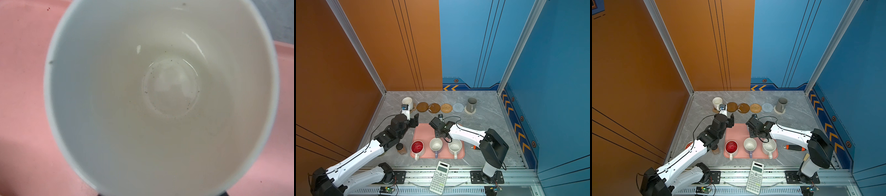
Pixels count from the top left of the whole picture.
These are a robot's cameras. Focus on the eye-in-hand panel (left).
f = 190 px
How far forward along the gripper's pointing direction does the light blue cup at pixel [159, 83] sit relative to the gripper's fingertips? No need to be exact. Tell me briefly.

About 3 inches along the axis.

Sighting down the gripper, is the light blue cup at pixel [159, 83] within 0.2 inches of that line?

No

